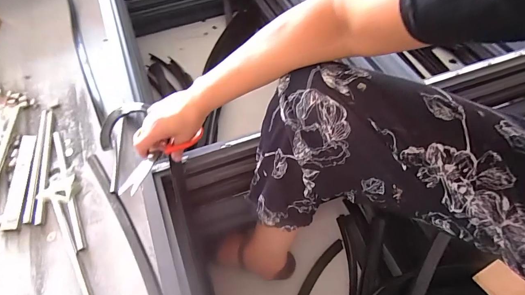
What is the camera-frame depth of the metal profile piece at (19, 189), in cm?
92.3
